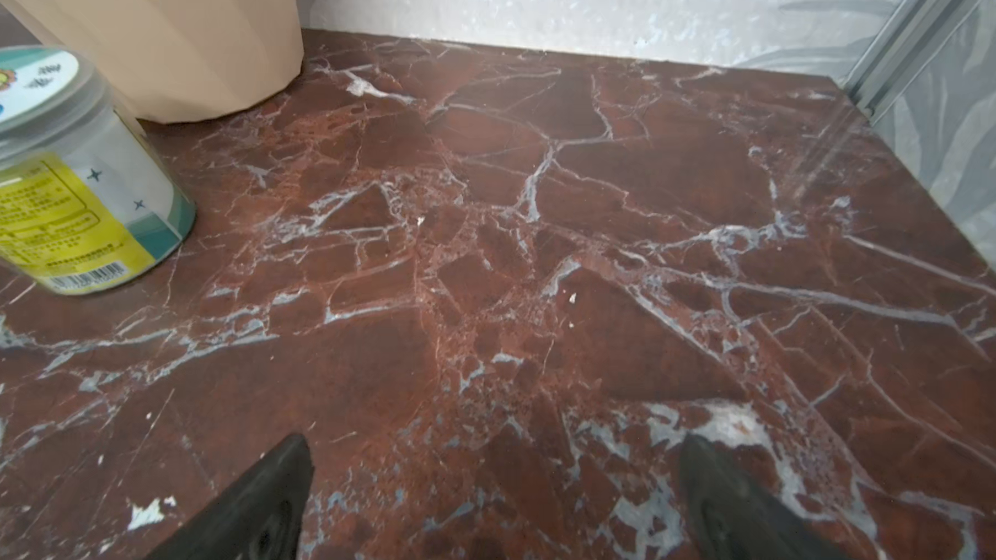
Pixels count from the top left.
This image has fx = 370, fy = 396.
The camera is separated from the can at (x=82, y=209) by seventeen centimetres.
To grasp the can, the jaws have to slide left.
Viewed through the wrist-mounted camera, the can is displaced vertically from the gripper's boresight by two centimetres up.
